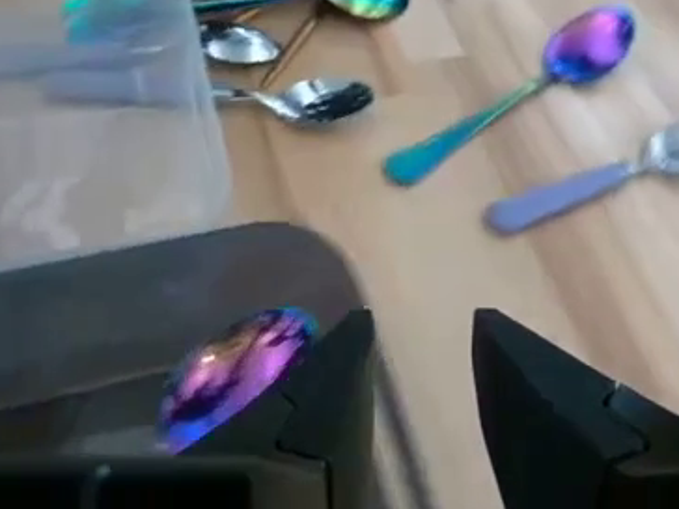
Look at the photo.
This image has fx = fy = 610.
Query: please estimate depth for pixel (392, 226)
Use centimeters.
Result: 29.1 centimeters.
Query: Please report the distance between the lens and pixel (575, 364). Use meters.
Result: 0.081 meters.
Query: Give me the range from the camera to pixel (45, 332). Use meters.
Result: 0.202 meters.
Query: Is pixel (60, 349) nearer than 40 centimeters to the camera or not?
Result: Yes.
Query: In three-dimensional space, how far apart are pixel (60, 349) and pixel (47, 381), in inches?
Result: 0.9 inches.
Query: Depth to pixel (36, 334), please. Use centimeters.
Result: 20.1 centimeters.
